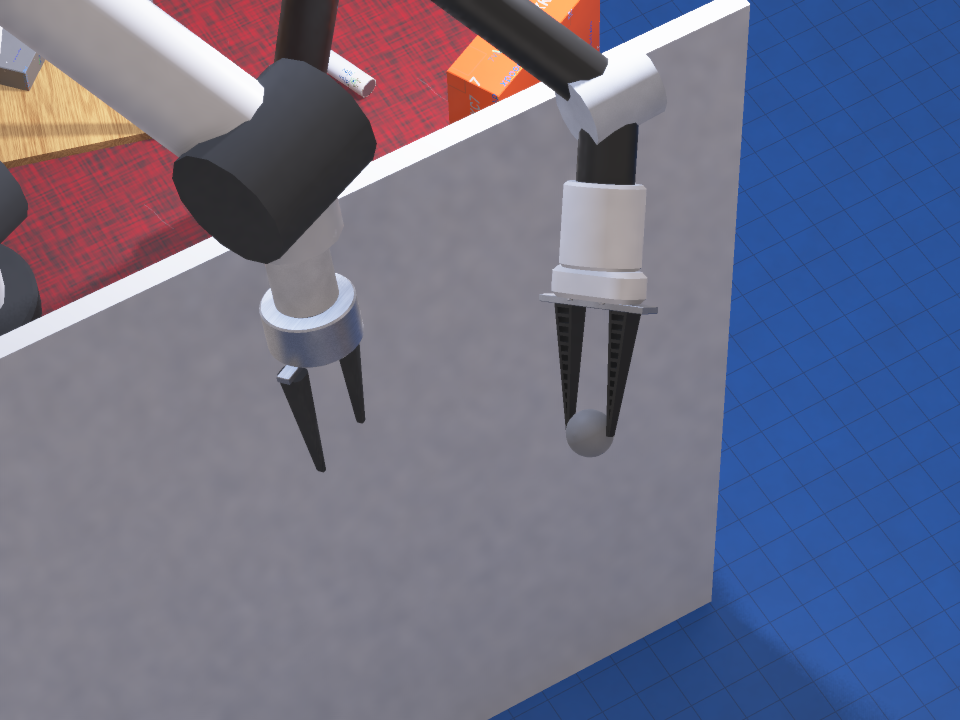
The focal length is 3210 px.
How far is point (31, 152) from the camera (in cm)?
310.2
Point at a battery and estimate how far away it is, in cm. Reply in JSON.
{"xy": [350, 75], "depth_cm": 313.5}
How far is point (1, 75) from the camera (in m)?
3.137
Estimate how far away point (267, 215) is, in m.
2.437
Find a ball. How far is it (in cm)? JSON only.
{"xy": [588, 433], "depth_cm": 261.5}
